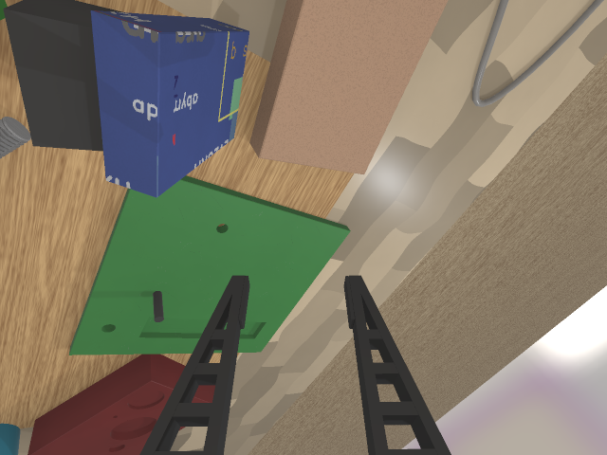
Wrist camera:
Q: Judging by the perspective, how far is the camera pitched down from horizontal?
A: 45°.
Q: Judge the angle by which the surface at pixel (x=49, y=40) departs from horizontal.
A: 0°.
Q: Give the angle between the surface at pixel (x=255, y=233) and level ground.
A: 0°.
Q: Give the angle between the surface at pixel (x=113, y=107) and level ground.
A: 34°.
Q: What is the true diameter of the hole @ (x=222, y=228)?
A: 10 millimeters.
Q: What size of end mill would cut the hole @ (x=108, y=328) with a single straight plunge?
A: 12 millimeters.
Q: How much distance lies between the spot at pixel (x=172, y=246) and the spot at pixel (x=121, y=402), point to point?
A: 196 millimeters.
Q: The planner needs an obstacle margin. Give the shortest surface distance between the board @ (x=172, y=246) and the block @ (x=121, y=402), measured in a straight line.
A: 5 millimeters.
